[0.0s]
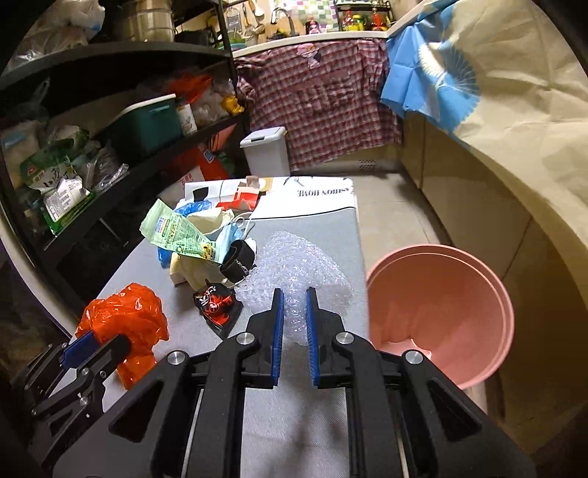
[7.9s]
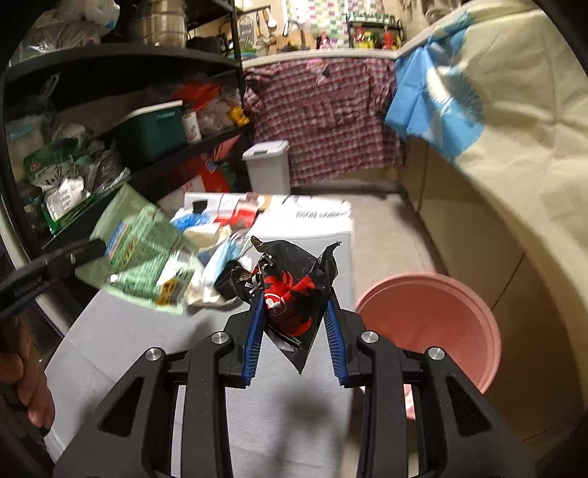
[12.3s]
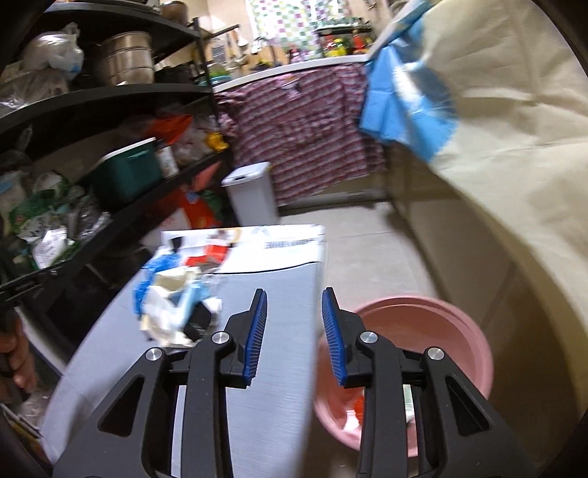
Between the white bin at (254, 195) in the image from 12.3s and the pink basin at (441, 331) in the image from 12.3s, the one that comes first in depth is the pink basin.
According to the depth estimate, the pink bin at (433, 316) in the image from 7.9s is 14 inches from the camera.
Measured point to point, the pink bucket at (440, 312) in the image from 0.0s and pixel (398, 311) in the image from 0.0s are 4 inches apart.
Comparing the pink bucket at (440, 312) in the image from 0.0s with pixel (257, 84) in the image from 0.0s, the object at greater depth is pixel (257, 84) in the image from 0.0s.
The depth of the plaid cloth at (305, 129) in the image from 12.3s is 41 inches.
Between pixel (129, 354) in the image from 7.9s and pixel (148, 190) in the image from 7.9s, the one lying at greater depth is pixel (148, 190) in the image from 7.9s.
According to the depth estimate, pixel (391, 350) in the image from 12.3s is 3 inches from the camera.
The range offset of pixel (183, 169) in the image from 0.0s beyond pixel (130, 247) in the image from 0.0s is 8 inches.
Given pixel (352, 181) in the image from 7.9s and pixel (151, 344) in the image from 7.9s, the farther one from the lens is pixel (352, 181) in the image from 7.9s.
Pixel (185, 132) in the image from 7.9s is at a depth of 26 inches.
